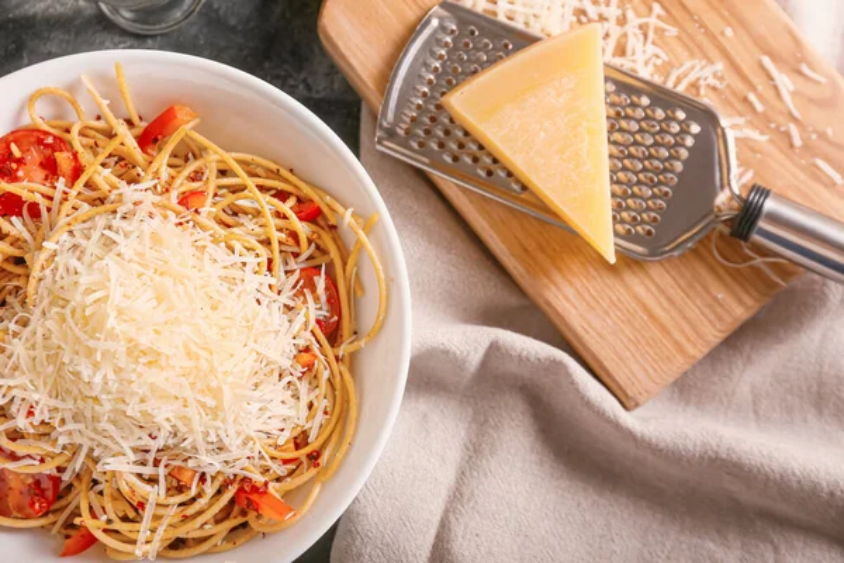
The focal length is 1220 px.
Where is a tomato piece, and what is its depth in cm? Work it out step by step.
Pixel: (329, 297)
Edge pixels: (310, 268), (335, 330)
Size in pixels = sqrt((335 - 310)^2 + (330 - 268)^2) = 67 px
Physical size: about 2.7 cm
Distance from the camera = focal length * physical size / size in pixels = 1220 * 2.7 / 67 = 49.2 cm
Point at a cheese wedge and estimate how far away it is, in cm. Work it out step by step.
Pixel: (549, 125)
Edge pixels: (518, 52), (611, 261)
Size in pixels = sqrt((611 - 518)^2 + (261 - 52)^2) = 229 px
Physical size: about 9.9 cm
Distance from the camera = focal length * physical size / size in pixels = 1220 * 9.9 / 229 = 52.7 cm
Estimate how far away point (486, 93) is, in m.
0.53
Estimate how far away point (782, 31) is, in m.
0.55
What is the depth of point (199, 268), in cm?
46.5
